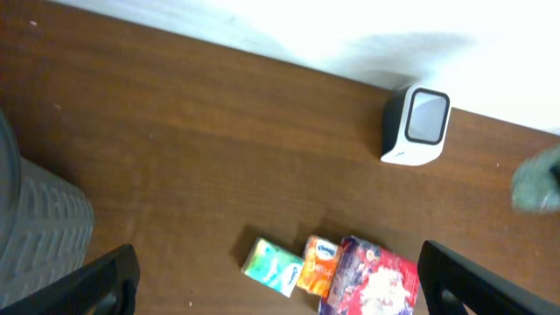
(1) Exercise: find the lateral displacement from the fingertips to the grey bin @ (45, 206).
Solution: left 18.5 cm
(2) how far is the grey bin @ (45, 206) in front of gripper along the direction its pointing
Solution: 11.1 cm
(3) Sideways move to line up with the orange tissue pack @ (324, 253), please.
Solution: right 6.5 cm
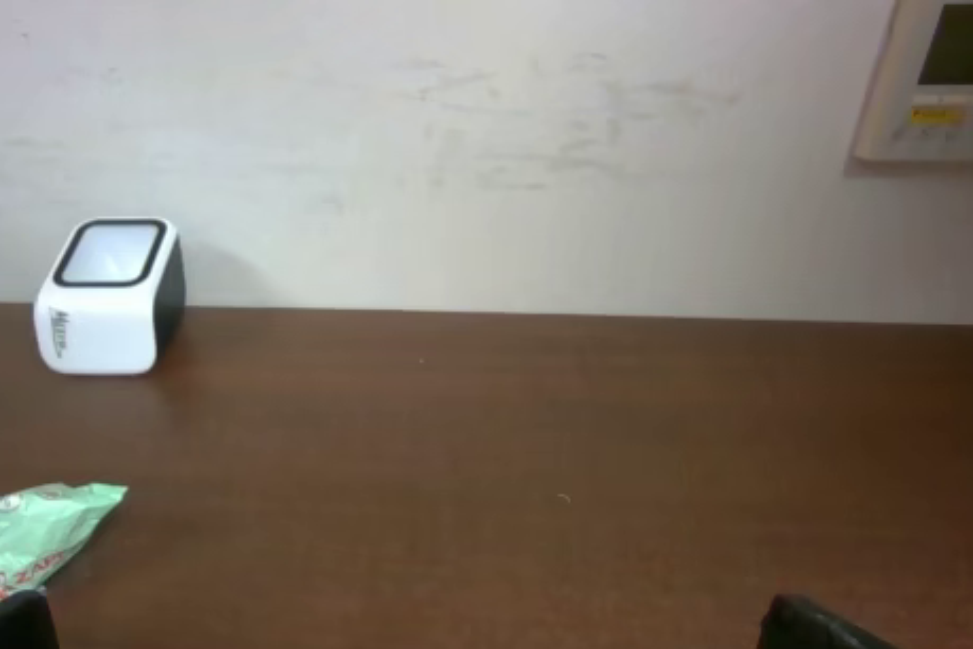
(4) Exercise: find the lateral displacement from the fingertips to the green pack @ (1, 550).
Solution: left 18.9 cm
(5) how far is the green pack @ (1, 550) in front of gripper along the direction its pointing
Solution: 18.8 cm
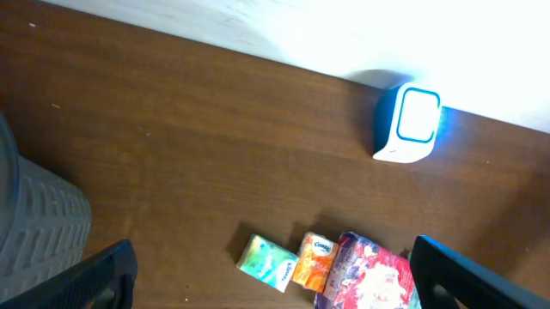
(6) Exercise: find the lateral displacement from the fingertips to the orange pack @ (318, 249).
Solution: right 6.4 cm
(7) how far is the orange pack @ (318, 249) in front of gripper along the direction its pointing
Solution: 24.6 cm
